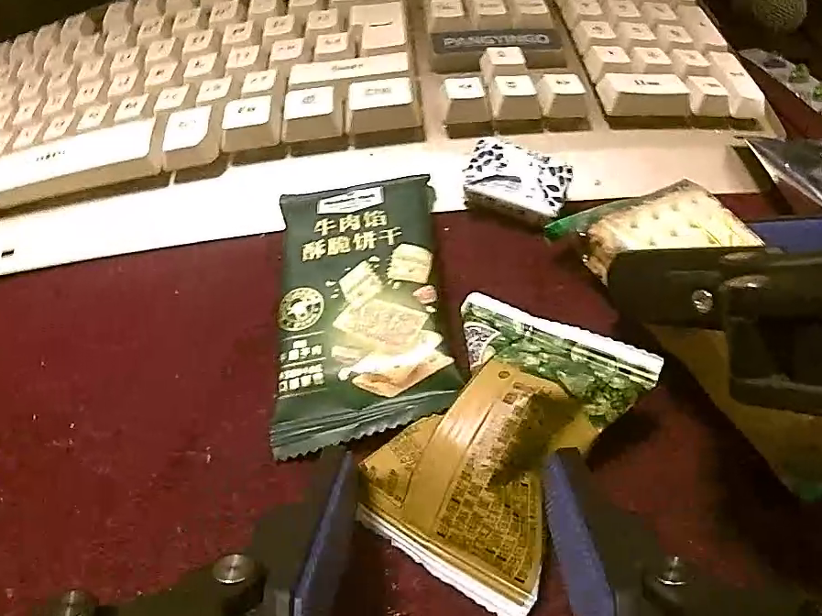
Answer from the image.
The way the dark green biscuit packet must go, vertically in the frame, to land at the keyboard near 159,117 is up.
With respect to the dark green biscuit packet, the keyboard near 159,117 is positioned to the left in the frame.
